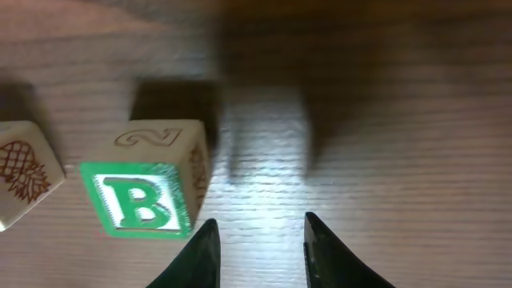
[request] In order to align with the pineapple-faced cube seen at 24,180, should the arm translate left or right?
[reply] left
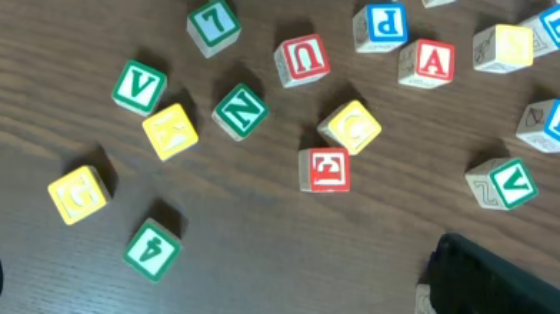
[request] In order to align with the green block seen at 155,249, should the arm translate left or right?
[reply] left
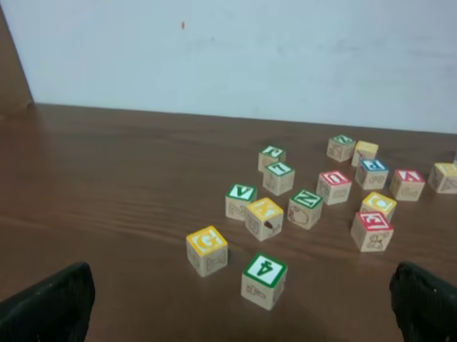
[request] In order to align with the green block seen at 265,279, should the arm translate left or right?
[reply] right
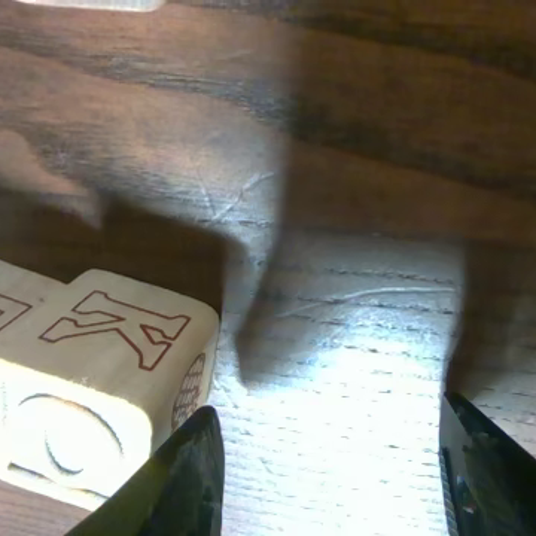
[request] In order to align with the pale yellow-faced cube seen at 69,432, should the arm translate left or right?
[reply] left
